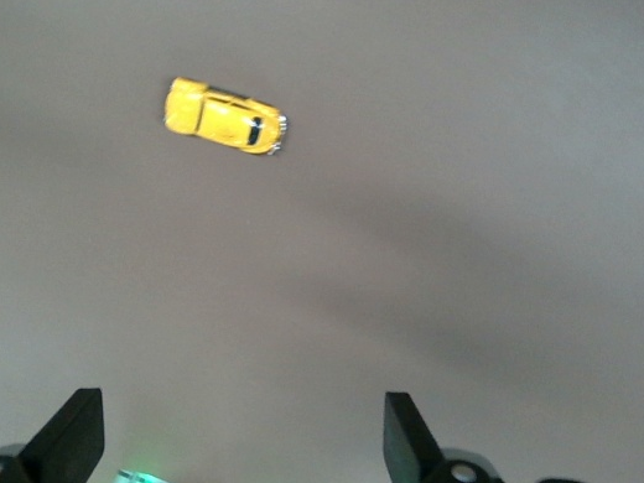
[request] How far away along the pointing direction is the yellow beetle car from the gripper fingertips?
A: 14 cm
B: 26 cm
C: 8 cm
D: 4 cm
[reply] B
[request] How much should the hand move in the plane perpendicular to the gripper's axis to point right at the yellow beetle car?
A: right 4 cm and up 12 cm
B: right 4 cm and down 12 cm
C: left 4 cm and up 12 cm
D: left 4 cm and down 12 cm
[reply] C
